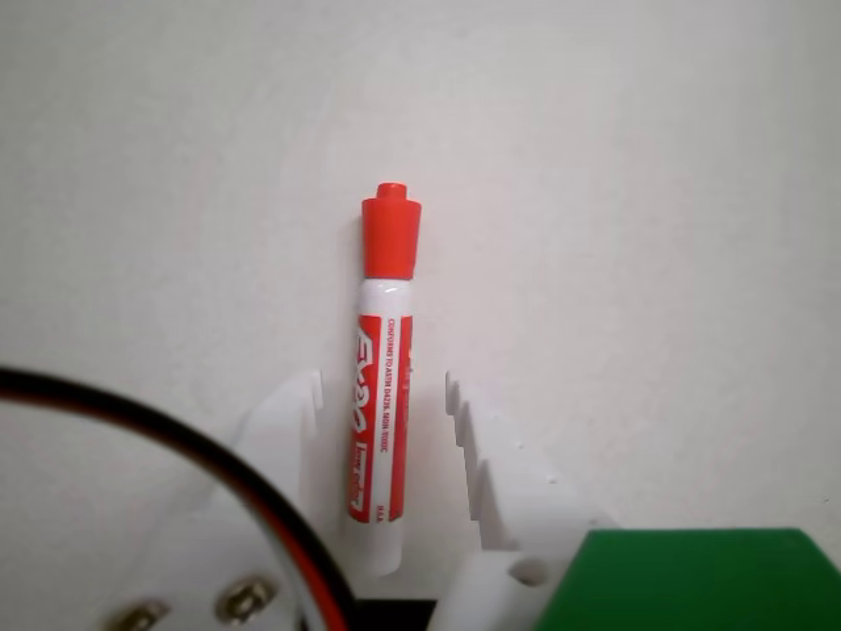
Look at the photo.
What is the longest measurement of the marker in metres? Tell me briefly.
That's around 0.13 m.
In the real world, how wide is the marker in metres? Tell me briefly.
Just about 0.02 m.
